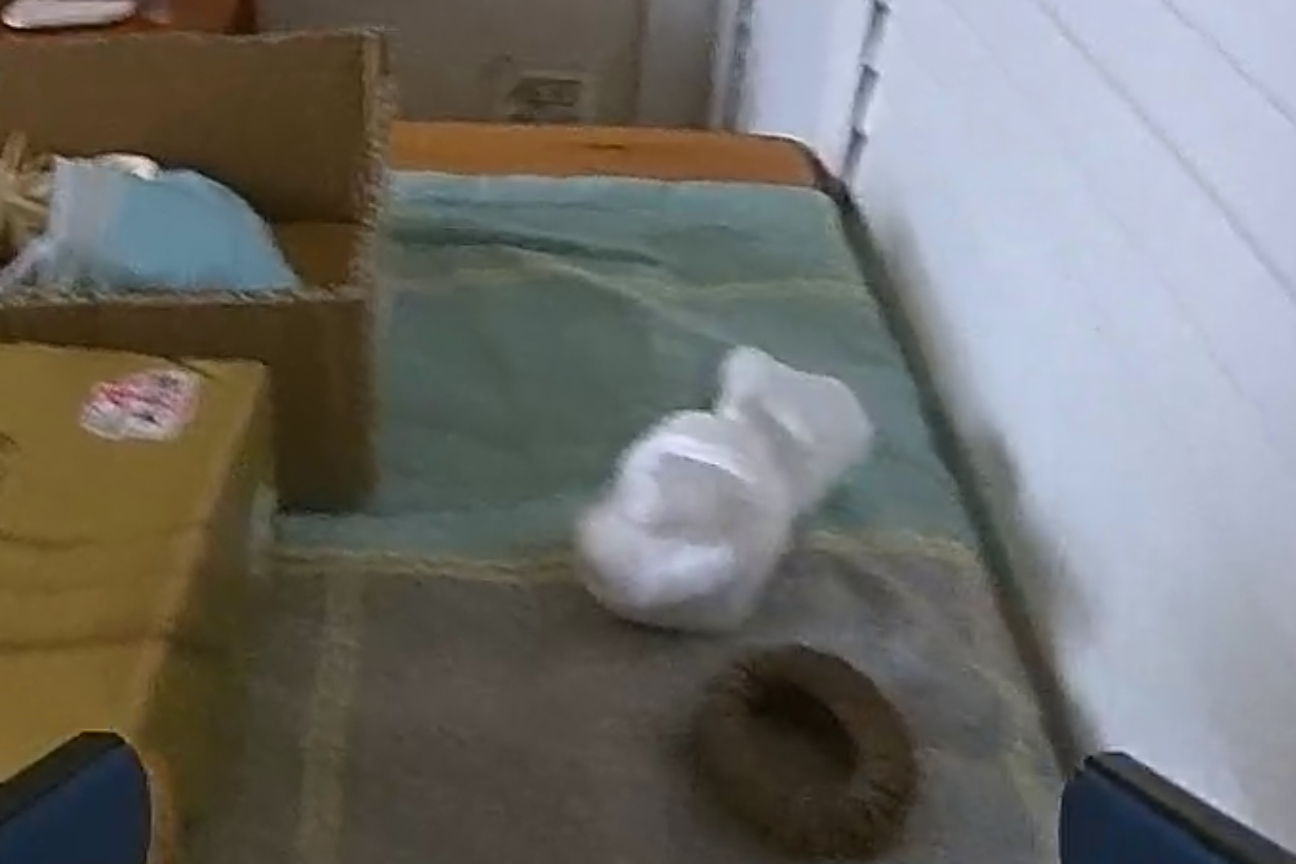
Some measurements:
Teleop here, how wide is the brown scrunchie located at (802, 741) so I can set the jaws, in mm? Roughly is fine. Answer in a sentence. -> Edge to edge, the brown scrunchie located at (802, 741) spans 45 millimetres.
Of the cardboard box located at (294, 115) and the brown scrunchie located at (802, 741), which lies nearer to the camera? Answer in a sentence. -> Between the cardboard box located at (294, 115) and the brown scrunchie located at (802, 741), the lens is nearest to the brown scrunchie.
